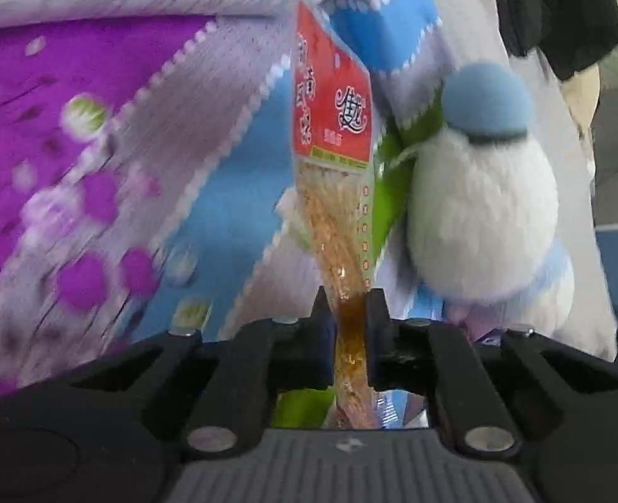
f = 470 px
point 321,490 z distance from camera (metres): 0.05
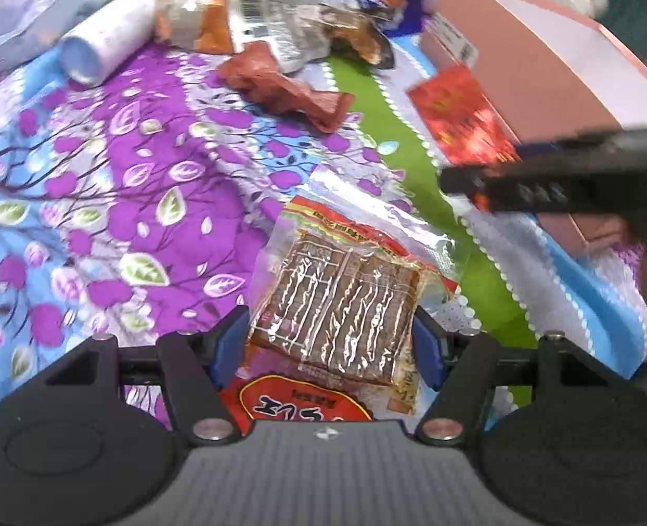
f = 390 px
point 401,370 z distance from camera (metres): 0.14
